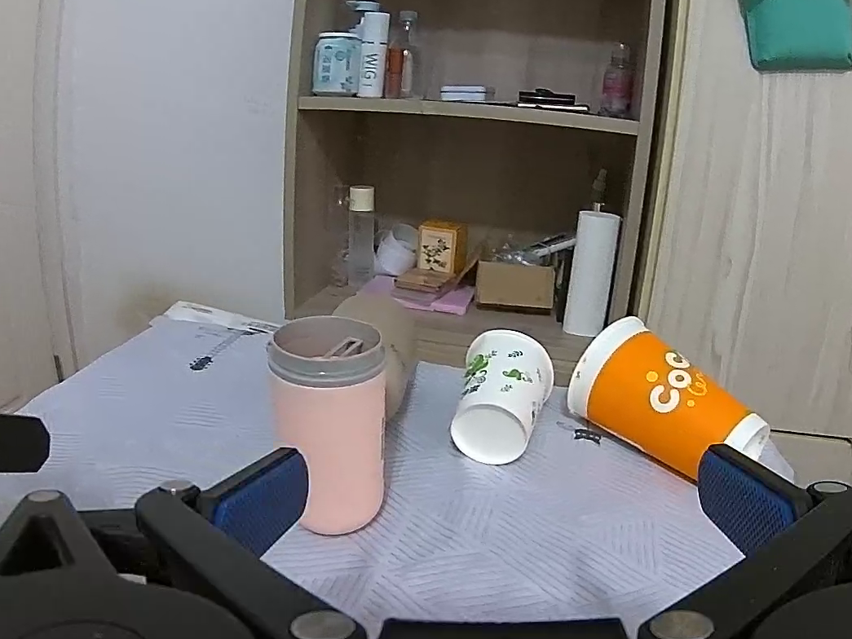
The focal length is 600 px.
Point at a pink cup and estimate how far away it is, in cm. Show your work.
Pixel: (333, 427)
Endpoints: (275, 426), (386, 426)
Apparent span = 386 - 275 = 111 px
True span ≈ 5.7 cm
Depth = focal length · true span / apparent span = 600 · 5.7 / 111 = 30.8 cm
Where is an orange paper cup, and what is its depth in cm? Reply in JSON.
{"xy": [668, 398], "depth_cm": 39.7}
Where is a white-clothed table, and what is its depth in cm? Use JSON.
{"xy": [549, 533], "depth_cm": 34.1}
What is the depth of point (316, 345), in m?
0.311
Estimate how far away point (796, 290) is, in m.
0.689
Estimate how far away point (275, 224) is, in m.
1.178
